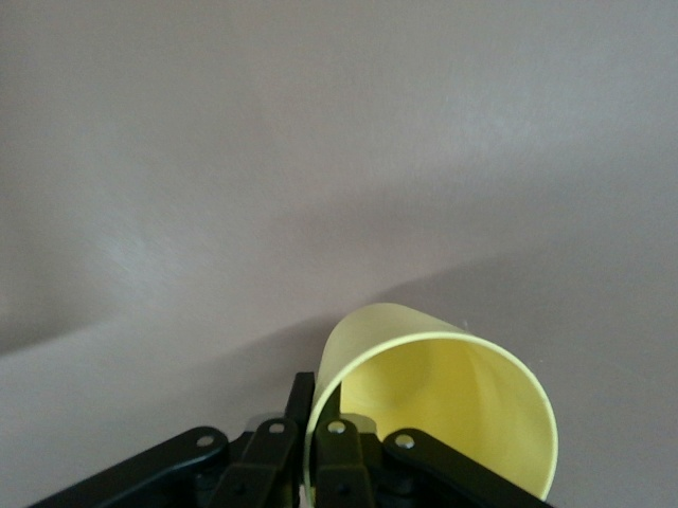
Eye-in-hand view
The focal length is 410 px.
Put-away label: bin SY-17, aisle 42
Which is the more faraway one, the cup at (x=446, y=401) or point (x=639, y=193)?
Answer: point (x=639, y=193)
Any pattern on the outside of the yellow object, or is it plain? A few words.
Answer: Plain, no visible pattern
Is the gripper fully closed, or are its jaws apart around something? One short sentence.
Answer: The jaws are apart, with the wall of an object between them.
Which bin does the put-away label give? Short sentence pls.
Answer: The label gives bin SY-17.
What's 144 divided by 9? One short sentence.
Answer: 144 divided by 9 is 16.
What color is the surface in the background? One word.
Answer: Grey
